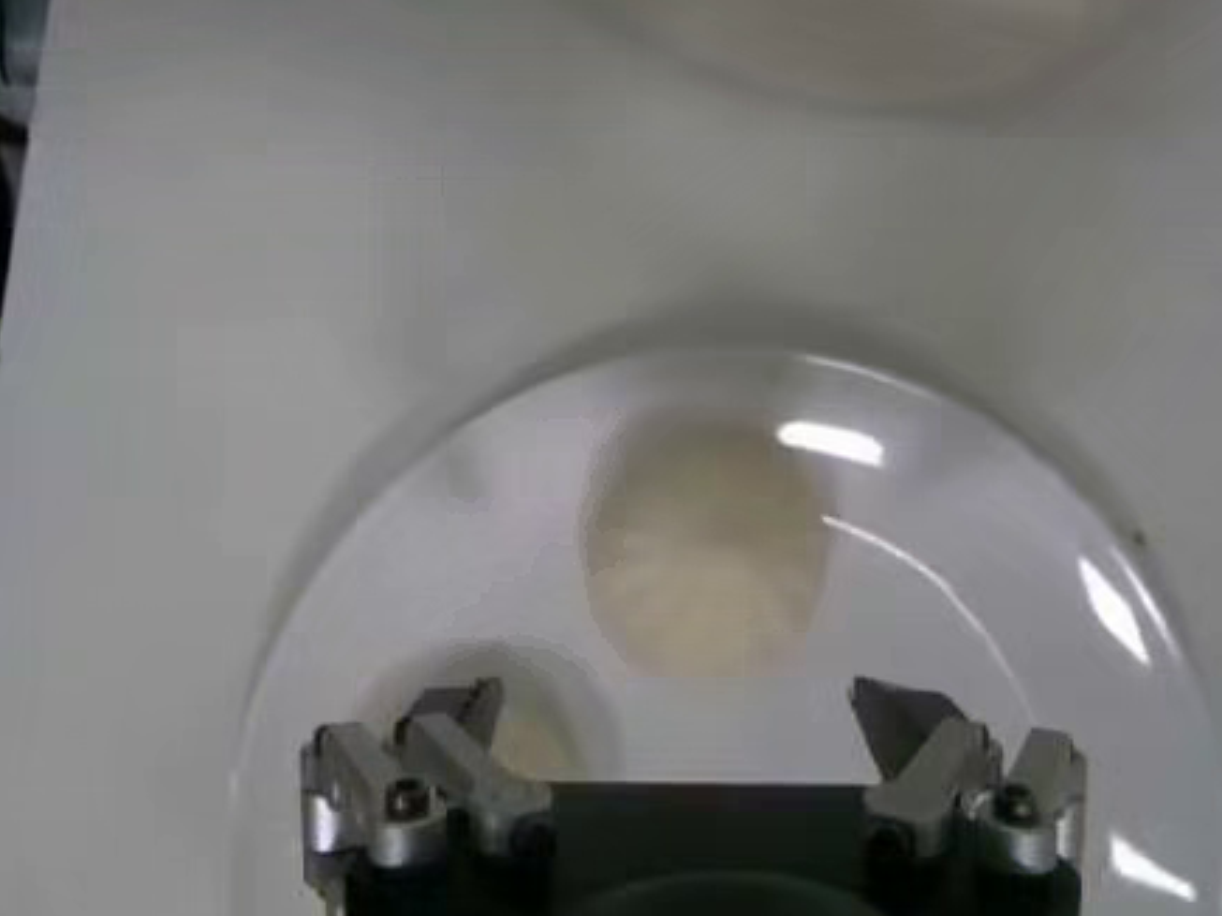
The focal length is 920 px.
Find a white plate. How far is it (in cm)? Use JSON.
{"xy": [984, 602], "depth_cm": 30.8}
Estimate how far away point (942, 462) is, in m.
0.302
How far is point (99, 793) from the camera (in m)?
0.295
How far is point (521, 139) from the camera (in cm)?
32.3
